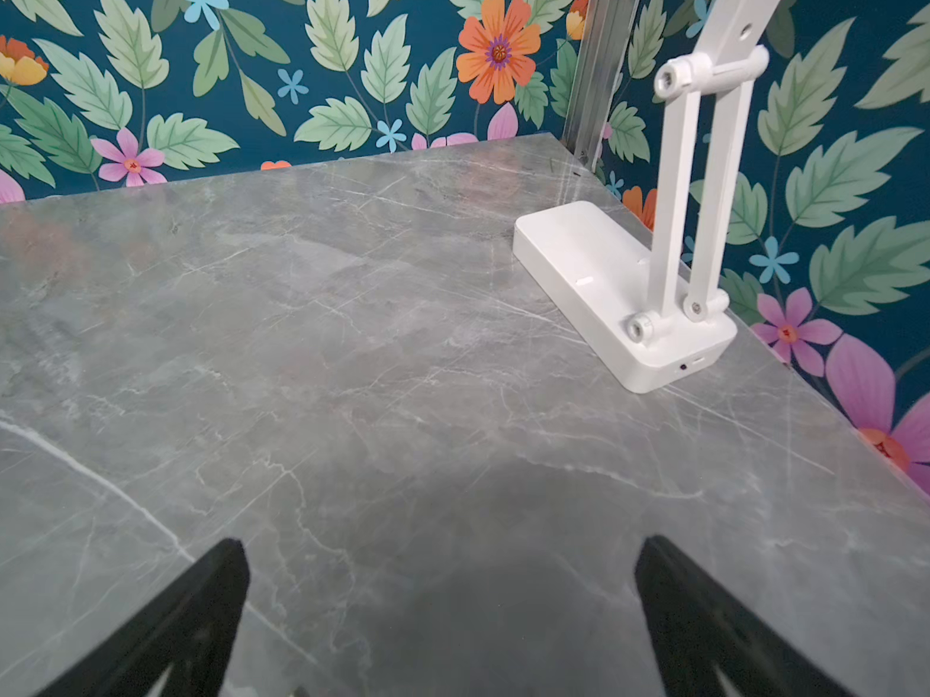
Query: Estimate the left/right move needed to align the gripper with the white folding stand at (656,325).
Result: Best guess: 11.7 centimeters right.
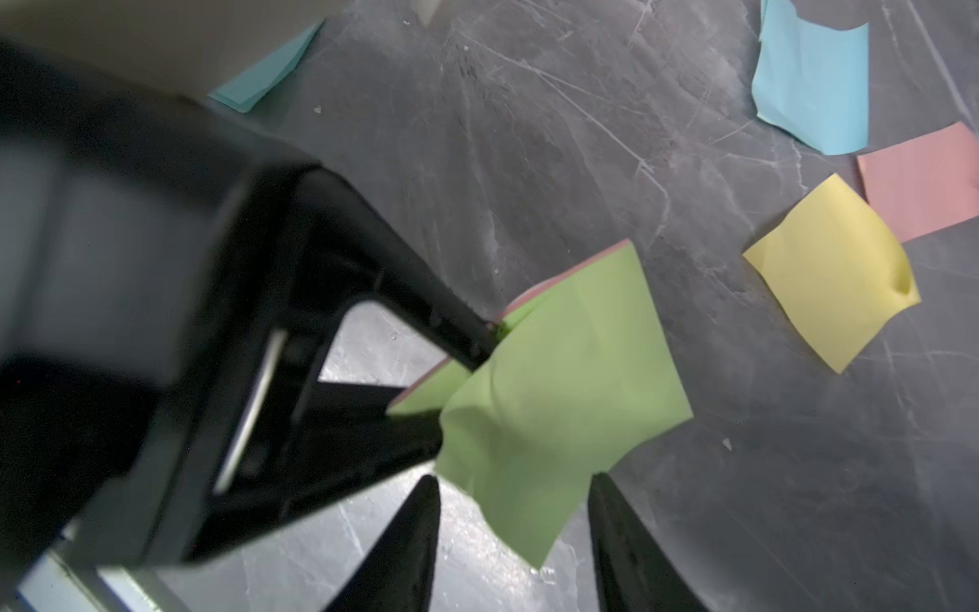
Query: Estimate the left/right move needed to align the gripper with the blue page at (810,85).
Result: Best guess: 17.5 centimeters right.
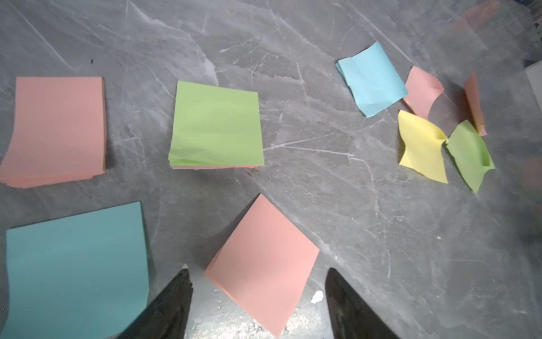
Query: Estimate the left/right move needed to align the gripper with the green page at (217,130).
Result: Best guess: 3.9 centimeters left.
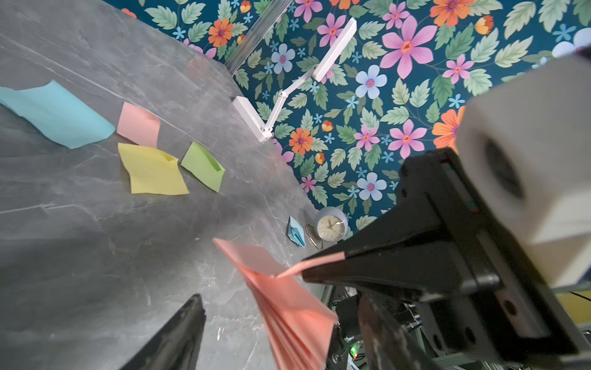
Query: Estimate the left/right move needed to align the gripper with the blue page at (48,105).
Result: Best guess: 26.3 centimeters left.
